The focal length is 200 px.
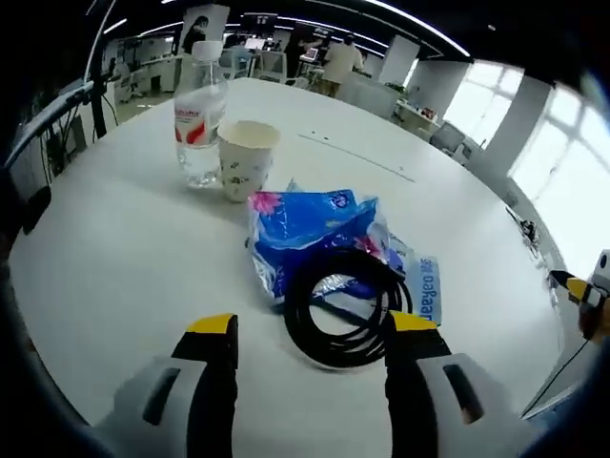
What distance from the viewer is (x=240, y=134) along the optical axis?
199mm

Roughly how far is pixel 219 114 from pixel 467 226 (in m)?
0.54

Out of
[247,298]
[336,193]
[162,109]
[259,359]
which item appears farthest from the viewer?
[162,109]

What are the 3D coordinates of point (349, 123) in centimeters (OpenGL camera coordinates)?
(12.1, 33.4, -58.0)

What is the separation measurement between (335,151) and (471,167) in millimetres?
1337

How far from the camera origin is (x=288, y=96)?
2.086 feet

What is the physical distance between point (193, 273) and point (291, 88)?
92.4cm

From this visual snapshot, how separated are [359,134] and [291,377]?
588mm

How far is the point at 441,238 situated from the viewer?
0.31 meters

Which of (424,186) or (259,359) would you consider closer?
(259,359)

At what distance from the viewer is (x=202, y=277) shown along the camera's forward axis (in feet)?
0.52

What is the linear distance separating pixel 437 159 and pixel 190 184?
33.80 inches

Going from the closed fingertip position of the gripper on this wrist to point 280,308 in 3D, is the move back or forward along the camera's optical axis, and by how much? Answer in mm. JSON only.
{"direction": "forward", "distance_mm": 40}

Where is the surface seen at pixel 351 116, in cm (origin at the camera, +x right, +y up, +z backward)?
(14.6, 40.7, -65.3)

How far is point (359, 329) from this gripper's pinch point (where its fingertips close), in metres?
0.07

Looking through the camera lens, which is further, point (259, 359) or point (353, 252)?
point (353, 252)

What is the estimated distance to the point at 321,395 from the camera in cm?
12.0

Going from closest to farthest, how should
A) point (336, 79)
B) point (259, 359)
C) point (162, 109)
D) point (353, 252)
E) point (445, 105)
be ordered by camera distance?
1. point (259, 359)
2. point (353, 252)
3. point (162, 109)
4. point (336, 79)
5. point (445, 105)

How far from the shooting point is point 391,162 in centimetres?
45.9

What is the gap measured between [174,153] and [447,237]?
0.51 meters

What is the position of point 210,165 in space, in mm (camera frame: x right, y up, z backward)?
(-121, 74, -210)

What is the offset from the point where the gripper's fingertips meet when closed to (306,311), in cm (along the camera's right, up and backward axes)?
(-0.2, -1.8, -3.1)

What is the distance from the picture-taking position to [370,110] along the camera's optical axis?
4.300 ft

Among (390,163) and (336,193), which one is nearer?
(336,193)

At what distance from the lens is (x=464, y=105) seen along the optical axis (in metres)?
2.44

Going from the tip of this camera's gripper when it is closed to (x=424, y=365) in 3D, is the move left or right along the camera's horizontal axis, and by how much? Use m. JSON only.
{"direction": "right", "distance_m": 0.041}

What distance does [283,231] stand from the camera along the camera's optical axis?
6.77 inches
